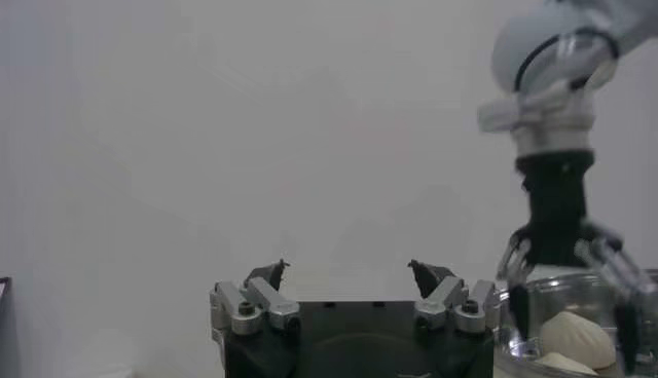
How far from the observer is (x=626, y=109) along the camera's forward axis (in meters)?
0.628

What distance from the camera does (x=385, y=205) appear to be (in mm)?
651

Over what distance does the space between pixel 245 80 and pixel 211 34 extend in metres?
0.114

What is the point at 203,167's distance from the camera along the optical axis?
0.665 metres

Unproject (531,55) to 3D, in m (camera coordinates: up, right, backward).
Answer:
(0.117, 0.174, -0.291)

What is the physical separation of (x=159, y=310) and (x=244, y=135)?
38.6 cm

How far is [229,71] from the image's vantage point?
662 millimetres

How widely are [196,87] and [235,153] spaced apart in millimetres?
152

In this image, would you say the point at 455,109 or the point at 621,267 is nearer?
the point at 621,267

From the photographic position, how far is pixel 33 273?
674mm

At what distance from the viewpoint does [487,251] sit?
2.092 ft

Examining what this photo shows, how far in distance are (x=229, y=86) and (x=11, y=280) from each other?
58.6 cm

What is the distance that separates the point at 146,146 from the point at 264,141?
0.779 ft

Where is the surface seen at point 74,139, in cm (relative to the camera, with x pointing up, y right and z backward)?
(10.3, -51.3, -67.0)

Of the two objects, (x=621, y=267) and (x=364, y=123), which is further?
(x=364, y=123)

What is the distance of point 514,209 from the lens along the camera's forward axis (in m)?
0.636

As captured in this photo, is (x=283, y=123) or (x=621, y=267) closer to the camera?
(x=621, y=267)

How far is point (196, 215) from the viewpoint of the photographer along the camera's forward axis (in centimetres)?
66.6

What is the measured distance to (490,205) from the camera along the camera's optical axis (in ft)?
2.096

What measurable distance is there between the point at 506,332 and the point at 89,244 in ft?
2.471

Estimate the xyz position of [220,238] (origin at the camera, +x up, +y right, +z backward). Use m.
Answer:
(-0.095, -0.217, -0.664)
